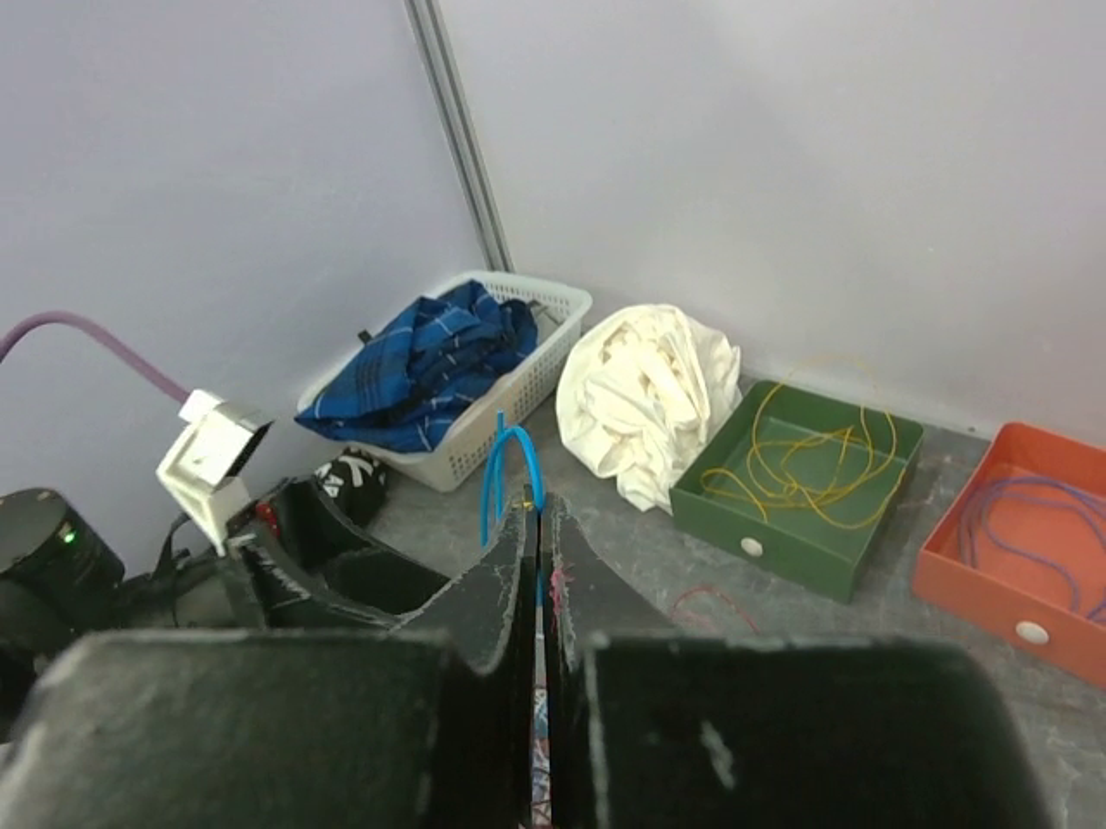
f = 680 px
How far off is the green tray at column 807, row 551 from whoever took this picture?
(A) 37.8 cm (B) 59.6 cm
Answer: (B) 59.6 cm
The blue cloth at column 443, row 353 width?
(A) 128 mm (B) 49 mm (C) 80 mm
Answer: (A) 128 mm
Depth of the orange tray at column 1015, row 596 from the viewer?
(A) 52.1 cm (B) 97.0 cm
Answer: (A) 52.1 cm
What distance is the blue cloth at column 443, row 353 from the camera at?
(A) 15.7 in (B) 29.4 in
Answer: (B) 29.4 in
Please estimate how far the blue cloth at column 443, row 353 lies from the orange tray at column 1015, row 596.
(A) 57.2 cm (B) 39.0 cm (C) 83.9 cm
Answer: (A) 57.2 cm
